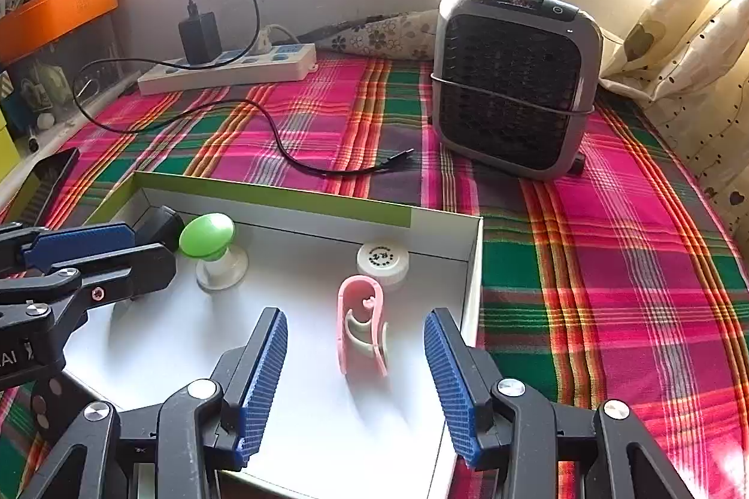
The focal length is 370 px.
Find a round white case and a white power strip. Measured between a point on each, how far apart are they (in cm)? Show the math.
Round white case: at (382, 263), depth ≈ 18.4 cm
White power strip: at (229, 69), depth ≈ 41.1 cm
Difference in the image plane ≈ 27.1 cm
Depth difference = 41.1 - 18.4 = 22.7 cm
Distance = sqrt(difference in the image plane^2 + depth difference^2) = sqrt(27.1^2 + 22.7^2) = 35.4 cm
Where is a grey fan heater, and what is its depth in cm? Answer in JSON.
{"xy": [514, 81], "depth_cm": 21.2}
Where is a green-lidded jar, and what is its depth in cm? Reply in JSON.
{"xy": [208, 237], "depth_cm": 18.8}
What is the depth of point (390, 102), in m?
0.357
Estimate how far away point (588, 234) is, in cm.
21.4
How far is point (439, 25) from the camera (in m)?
0.223
